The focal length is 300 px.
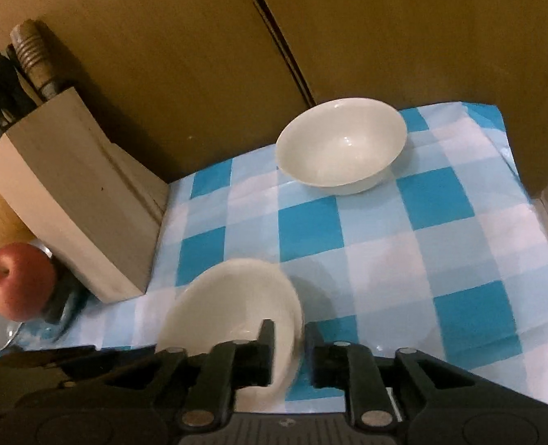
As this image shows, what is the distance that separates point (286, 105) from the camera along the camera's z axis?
0.315 meters

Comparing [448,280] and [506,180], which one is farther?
[506,180]

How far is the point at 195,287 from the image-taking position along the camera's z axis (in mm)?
195

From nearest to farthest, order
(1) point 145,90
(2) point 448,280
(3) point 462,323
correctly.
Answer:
(3) point 462,323, (2) point 448,280, (1) point 145,90

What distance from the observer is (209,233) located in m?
0.306

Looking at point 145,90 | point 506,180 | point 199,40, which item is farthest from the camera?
point 145,90

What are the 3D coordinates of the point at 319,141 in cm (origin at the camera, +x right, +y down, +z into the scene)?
(4.3, -7.9, 28.5)

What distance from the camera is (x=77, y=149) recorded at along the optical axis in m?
0.248

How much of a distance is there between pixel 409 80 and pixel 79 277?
406mm

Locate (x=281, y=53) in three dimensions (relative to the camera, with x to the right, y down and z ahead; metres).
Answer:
(0.005, -0.167, 0.267)

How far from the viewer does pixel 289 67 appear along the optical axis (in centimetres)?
27.9

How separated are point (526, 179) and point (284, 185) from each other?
15.78 inches

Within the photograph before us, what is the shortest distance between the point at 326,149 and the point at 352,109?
0.048 meters

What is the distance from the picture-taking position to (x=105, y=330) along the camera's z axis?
0.294 meters

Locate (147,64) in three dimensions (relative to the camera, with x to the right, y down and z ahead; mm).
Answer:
(-131, -167, 266)

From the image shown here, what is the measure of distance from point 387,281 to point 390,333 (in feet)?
0.125

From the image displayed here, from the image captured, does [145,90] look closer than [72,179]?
No

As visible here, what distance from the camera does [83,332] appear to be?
1.018ft

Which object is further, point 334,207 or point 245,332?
point 334,207

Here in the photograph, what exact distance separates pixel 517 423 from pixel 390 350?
145 mm

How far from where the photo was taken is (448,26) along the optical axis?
0.708ft

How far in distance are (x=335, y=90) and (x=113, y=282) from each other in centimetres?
30.2

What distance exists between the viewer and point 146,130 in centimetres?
33.3
